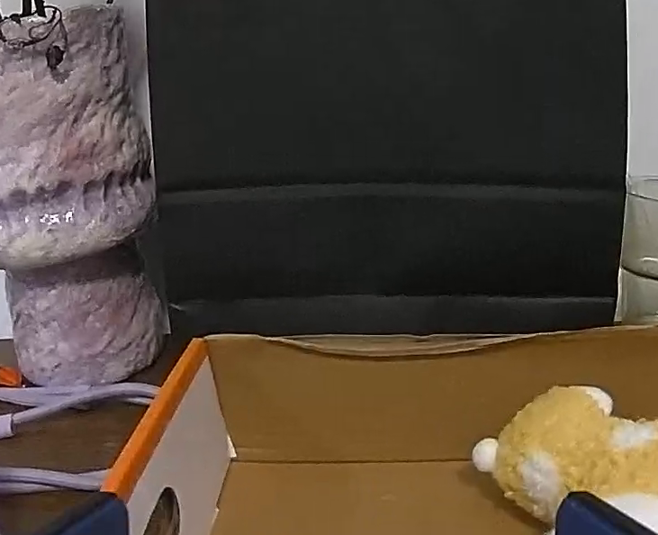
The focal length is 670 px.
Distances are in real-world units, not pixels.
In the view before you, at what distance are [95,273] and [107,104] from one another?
0.106 m

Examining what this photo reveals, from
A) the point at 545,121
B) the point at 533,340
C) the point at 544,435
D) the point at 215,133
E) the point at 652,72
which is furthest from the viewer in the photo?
the point at 652,72

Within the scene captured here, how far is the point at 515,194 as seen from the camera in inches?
13.58

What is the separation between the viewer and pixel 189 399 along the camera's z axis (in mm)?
286

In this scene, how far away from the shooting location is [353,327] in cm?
37.6

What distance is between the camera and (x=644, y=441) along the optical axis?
0.757 feet

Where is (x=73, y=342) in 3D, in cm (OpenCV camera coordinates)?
(-16.5, 4.6, 41.1)

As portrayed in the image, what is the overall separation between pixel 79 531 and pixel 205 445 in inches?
7.59

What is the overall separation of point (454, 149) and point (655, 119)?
0.640 ft

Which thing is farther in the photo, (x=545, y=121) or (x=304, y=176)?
(x=304, y=176)

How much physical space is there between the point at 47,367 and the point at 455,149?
0.957 feet

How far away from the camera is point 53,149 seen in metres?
0.360

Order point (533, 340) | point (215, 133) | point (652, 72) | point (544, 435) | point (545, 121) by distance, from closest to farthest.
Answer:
point (544, 435)
point (533, 340)
point (545, 121)
point (215, 133)
point (652, 72)

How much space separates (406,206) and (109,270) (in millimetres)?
193

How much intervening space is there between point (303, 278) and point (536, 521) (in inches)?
7.14

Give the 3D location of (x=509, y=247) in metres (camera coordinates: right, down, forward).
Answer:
(0.097, -0.012, 0.355)

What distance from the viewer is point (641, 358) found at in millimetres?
295

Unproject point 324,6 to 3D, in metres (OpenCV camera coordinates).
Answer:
(-0.003, -0.137, 0.334)

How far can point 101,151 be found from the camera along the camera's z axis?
1.249 ft

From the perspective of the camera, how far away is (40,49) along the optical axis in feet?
1.125

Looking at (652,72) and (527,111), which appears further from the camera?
(652,72)

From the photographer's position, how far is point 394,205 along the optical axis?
0.359 m

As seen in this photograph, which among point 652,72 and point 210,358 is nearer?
point 210,358
